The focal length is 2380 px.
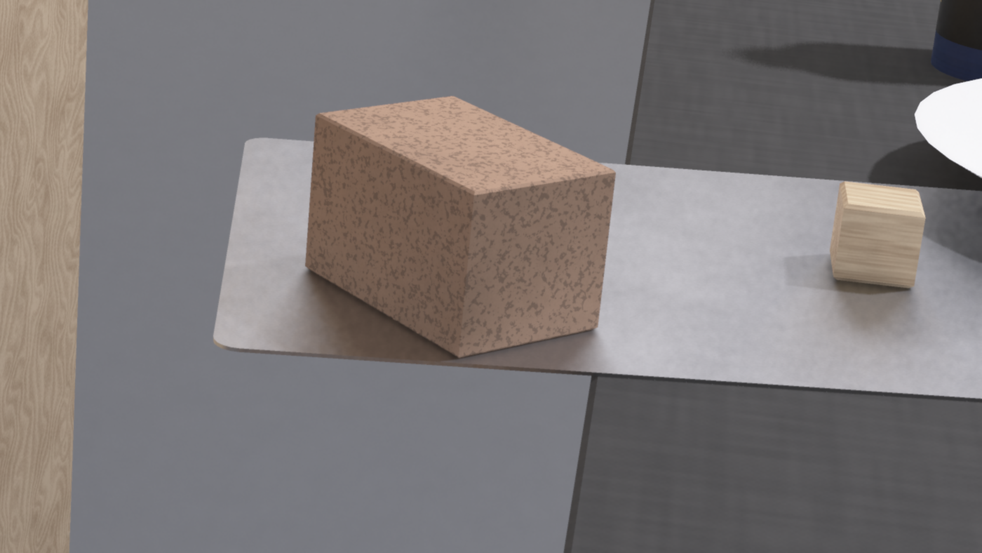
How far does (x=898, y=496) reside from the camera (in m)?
0.637

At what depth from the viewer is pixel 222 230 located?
286.6 cm

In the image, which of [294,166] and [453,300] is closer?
[453,300]

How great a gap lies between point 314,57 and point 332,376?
1.220m

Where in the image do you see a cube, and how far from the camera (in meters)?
(877, 234), 0.781 meters

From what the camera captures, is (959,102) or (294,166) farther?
(959,102)

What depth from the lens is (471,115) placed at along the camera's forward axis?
747 millimetres

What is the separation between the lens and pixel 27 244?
1242 millimetres

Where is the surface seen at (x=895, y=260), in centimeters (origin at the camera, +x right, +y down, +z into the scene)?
(13.3, -0.5, 78.3)

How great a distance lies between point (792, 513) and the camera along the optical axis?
622mm

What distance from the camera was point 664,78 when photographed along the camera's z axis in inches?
39.64

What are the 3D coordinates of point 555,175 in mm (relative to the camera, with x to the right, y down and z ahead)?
(19, -29, 698)

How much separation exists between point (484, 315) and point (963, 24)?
0.424m

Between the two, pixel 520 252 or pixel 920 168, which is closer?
pixel 520 252

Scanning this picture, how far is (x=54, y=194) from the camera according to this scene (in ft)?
4.214

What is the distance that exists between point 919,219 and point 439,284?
0.578 ft

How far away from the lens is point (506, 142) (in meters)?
0.724

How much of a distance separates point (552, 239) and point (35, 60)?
57.7 centimetres
